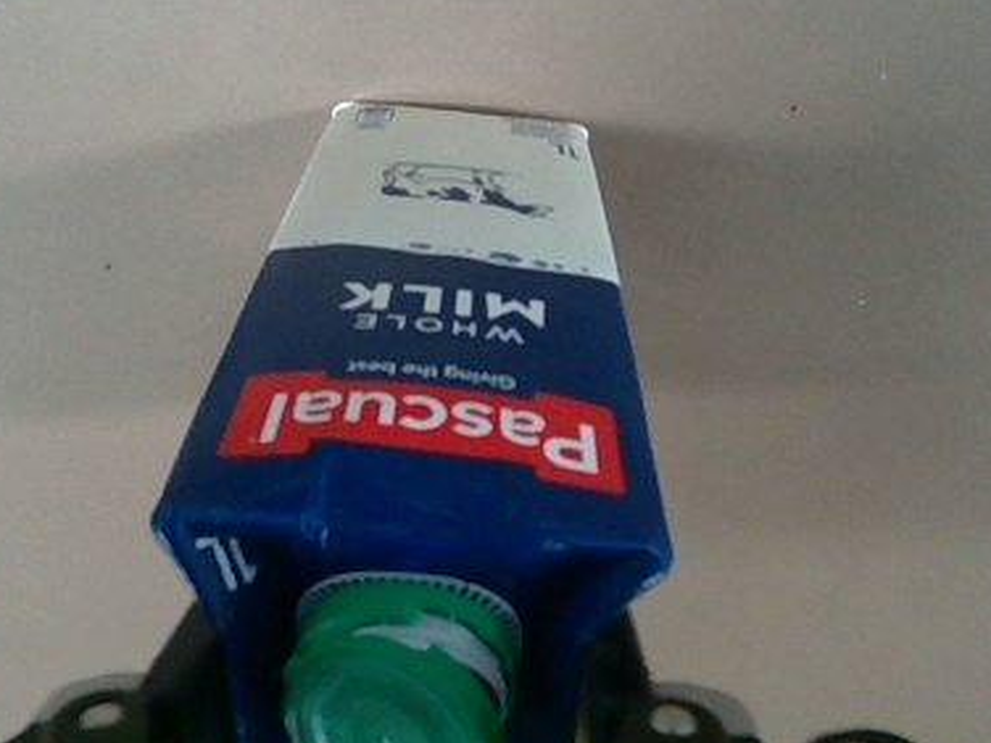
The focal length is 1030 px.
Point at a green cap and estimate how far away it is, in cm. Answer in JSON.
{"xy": [401, 670], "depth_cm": 12.7}
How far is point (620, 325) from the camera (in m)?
0.19
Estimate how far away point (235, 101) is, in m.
0.30
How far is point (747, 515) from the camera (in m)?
0.37
